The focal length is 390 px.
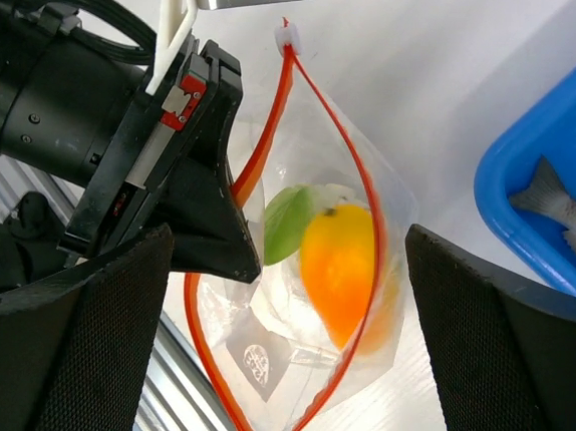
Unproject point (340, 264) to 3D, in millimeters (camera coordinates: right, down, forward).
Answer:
(33, 31, 255)

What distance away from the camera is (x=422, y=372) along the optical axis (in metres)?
0.373

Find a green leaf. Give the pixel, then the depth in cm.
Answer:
[286,222], 28.4 cm

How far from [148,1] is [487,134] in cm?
45.5

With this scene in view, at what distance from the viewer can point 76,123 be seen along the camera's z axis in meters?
0.151

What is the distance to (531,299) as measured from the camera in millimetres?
85

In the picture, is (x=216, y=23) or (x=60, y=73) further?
(x=216, y=23)

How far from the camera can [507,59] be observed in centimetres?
36.9

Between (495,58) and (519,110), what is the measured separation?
5.7 cm

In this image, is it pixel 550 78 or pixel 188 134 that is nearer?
pixel 188 134

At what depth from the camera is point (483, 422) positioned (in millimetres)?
92

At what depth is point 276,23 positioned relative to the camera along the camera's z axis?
17.35 inches

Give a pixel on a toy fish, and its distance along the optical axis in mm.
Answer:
(555, 201), 338 mm

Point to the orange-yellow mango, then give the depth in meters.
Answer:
(339, 262), 0.256 meters

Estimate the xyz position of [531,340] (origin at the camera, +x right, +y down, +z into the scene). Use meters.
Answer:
(0.046, 0.023, 0.073)

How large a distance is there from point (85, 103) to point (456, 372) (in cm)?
15.9

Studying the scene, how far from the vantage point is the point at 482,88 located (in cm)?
37.3

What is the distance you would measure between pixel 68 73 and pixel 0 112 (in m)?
0.029

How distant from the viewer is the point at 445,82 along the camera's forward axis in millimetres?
383

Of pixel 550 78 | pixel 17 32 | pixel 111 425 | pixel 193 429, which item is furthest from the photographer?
pixel 193 429
